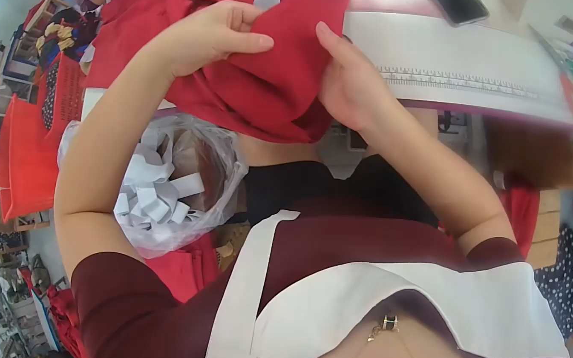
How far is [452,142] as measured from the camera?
922mm

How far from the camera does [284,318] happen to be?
0.500 ft

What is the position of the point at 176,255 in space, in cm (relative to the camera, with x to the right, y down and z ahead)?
(-22.2, 14.9, 47.1)

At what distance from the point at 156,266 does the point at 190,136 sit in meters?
0.278

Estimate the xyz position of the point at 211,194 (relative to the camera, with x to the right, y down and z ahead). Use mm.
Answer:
(-163, 32, 551)

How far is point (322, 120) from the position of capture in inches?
13.02

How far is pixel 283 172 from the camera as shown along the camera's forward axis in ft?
1.883

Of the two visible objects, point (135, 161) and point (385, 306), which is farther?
point (135, 161)

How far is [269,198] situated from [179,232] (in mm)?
219

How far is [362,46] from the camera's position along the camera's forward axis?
0.293 metres

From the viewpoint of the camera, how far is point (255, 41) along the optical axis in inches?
8.62

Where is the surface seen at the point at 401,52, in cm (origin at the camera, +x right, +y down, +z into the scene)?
(14.0, -16.3, 27.9)

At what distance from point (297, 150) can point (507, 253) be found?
0.429 metres

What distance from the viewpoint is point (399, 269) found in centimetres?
18.1

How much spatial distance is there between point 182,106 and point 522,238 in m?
0.777

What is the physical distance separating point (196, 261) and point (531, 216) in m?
0.774

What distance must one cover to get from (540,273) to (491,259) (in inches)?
45.05

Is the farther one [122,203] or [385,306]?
[122,203]

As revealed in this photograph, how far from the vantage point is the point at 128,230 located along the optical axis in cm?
44.6

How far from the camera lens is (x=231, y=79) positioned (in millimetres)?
286
